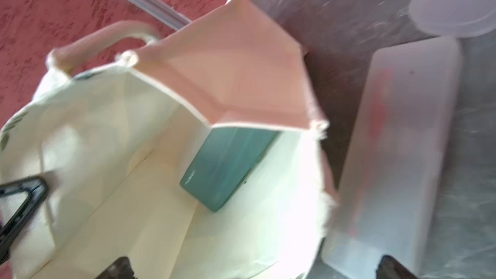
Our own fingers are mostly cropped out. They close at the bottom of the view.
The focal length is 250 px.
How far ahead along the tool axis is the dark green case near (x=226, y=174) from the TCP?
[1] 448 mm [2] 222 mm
2
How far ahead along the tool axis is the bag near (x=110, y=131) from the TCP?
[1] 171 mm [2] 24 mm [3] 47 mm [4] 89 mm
1
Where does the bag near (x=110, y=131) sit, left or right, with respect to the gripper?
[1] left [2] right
1
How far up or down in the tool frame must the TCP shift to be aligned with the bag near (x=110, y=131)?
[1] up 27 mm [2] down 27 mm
2
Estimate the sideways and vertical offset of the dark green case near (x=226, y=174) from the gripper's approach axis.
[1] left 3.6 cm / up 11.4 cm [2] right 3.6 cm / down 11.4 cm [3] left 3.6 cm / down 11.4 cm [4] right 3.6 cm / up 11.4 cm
3
